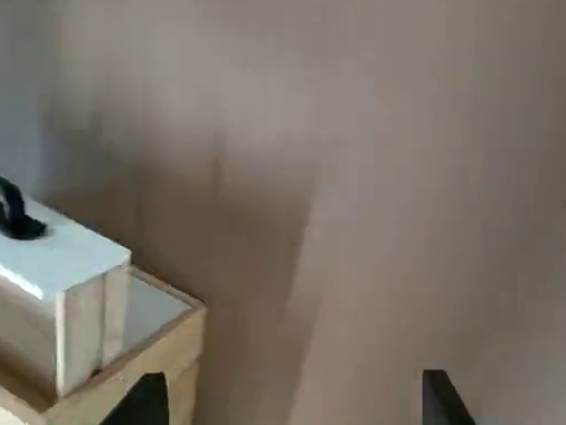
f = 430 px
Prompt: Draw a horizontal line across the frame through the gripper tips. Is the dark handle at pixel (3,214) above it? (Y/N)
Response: Y.

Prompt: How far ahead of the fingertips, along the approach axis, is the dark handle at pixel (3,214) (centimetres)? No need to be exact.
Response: Around 20 cm.

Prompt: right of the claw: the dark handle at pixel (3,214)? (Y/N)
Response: N.

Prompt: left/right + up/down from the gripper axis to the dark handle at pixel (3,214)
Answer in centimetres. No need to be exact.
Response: Left: 26 cm; up: 4 cm.

